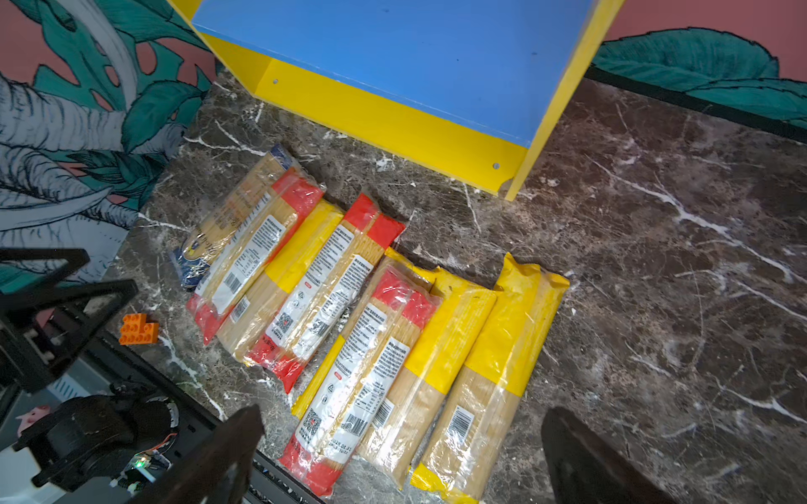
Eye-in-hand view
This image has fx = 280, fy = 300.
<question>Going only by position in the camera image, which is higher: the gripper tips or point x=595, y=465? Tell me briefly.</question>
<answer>In the camera image, the gripper tips appear higher than point x=595, y=465.</answer>
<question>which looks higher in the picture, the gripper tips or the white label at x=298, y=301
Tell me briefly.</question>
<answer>The white label at x=298, y=301 is higher in the picture.</answer>
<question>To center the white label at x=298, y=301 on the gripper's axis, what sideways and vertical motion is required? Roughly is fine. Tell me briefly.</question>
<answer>Go 0.15m left and 0.15m down.</answer>
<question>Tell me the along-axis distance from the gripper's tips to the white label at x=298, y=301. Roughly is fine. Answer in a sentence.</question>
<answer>For the fingertips to be even with the white label at x=298, y=301, the arm must advance 0.28m.</answer>
